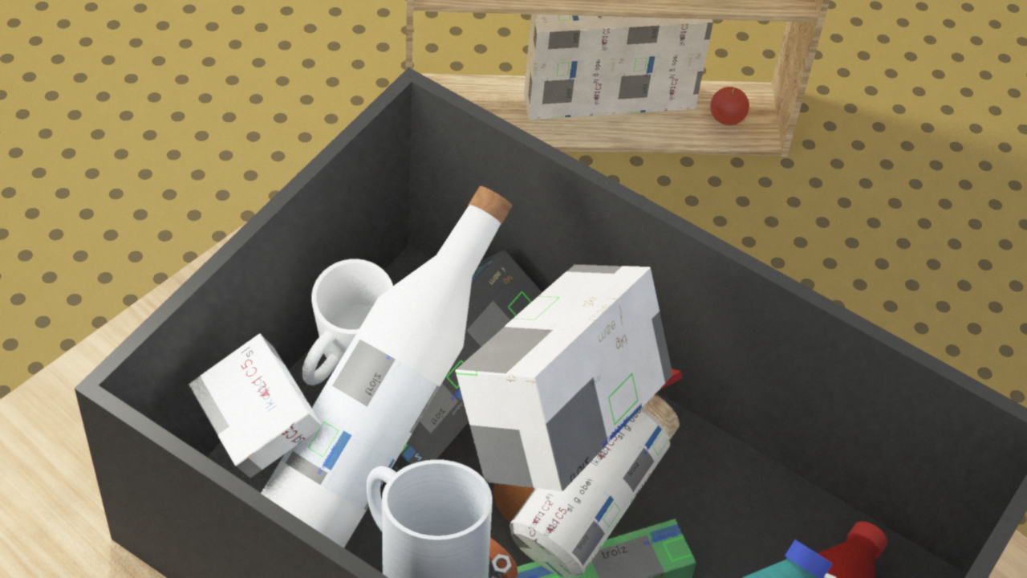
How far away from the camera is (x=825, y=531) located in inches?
58.40

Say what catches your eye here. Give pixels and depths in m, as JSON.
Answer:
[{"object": "bottle", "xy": [386, 380], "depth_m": 1.341}, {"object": "nut", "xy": [503, 559], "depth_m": 1.338}]

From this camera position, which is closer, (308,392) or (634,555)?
(634,555)

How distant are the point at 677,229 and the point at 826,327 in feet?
0.45

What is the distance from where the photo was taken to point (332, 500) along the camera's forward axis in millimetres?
1333

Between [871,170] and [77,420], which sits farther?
[871,170]

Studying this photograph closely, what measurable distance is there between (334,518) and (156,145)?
66.85 inches

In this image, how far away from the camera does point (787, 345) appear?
140.5cm

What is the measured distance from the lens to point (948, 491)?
4.619 feet

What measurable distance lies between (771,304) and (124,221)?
166.0 centimetres

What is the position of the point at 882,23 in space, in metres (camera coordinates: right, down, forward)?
(0.663, -0.477, 3.198)

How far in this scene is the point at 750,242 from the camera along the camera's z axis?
2874 mm

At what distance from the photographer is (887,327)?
278.6 cm

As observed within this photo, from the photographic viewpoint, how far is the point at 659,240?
4.634 ft

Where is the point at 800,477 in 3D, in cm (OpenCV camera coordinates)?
(24.4, 16.0, 151.4)

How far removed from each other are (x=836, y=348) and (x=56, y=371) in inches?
26.20

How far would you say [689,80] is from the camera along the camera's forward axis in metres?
2.97

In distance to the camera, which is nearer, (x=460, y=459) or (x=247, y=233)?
(x=247, y=233)
